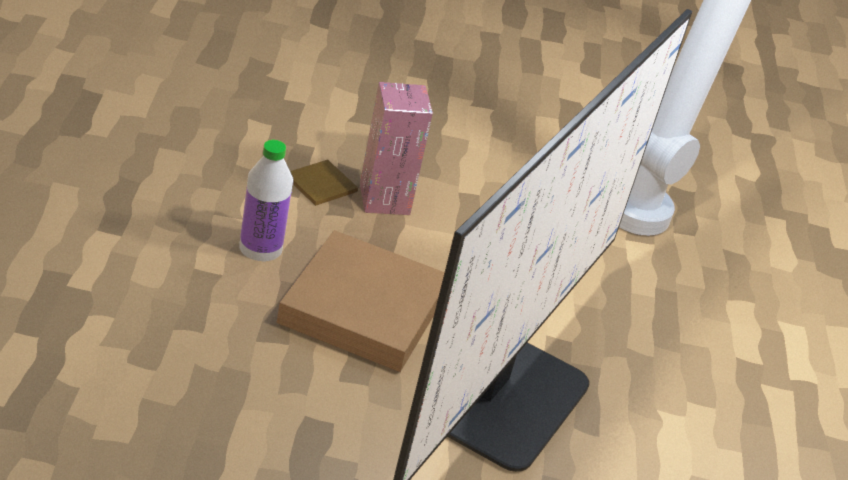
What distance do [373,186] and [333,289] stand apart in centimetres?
23.2

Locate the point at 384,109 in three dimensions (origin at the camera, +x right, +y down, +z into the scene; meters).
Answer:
(-0.056, -0.184, 1.958)

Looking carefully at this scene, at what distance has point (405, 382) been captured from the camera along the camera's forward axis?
5.927 feet

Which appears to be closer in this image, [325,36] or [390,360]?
[390,360]

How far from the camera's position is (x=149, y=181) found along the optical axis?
2.036m

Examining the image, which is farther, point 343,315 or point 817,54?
point 817,54

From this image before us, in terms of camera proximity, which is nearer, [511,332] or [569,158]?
[569,158]

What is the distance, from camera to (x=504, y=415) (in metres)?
1.778

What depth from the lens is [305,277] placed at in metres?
1.874

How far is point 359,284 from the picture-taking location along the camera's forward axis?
6.177ft

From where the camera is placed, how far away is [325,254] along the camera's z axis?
191.9cm

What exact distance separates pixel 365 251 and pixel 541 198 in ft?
1.581

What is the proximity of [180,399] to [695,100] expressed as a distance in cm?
86.5

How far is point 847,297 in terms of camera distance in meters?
2.123

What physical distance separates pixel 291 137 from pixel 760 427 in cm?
84.2

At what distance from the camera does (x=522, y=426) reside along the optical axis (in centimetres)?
176.8

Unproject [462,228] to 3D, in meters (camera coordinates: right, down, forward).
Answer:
(0.036, -0.011, 1.319)
